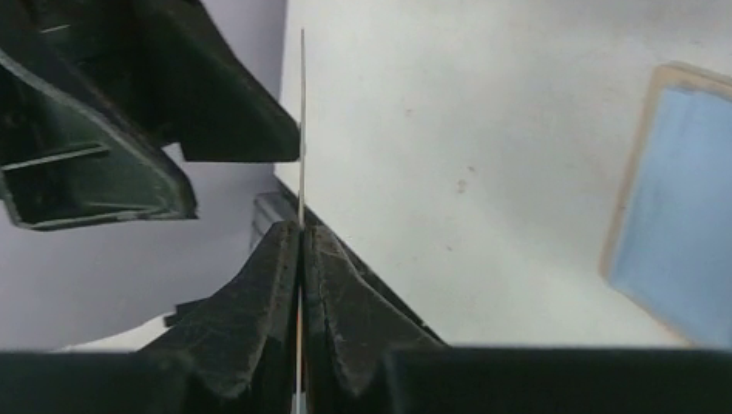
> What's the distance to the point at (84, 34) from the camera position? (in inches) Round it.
Roughly 10in.
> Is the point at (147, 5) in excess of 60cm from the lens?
No.
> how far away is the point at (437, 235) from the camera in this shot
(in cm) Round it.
Roughly 47cm.
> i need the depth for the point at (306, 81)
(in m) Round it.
Roughly 0.67m.
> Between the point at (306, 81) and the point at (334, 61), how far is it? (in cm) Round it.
Roughly 7cm.
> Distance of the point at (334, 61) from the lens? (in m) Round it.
Roughly 0.61m.
